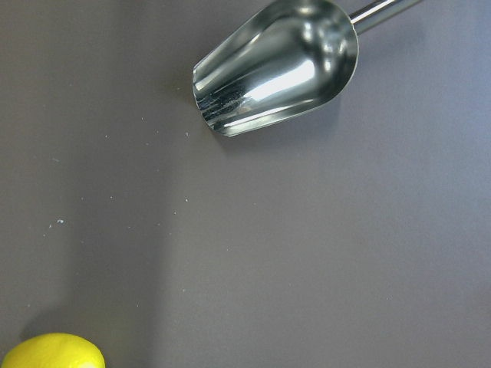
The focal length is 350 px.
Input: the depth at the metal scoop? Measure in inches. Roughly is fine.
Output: 12 in
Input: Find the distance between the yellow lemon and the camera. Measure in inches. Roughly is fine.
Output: 12 in
